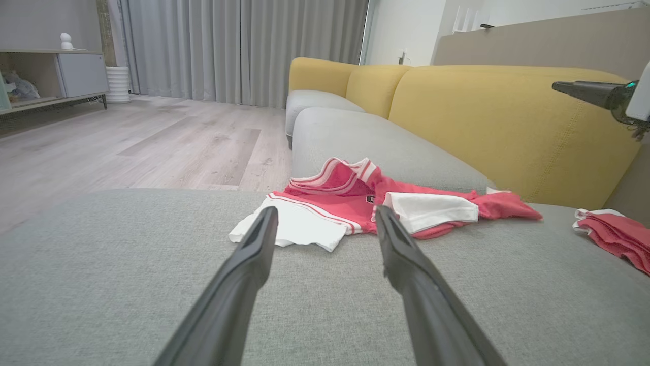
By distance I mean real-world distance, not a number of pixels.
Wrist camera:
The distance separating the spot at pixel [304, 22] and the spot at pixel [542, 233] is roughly 3.53 metres.
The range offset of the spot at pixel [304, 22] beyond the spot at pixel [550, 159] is 2.42 metres.
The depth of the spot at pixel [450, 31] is 1.62 metres.
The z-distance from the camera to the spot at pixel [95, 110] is 2.14 metres.
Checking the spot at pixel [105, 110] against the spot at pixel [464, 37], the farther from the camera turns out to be the spot at pixel [105, 110].
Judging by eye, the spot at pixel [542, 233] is 0.38 metres from the camera.
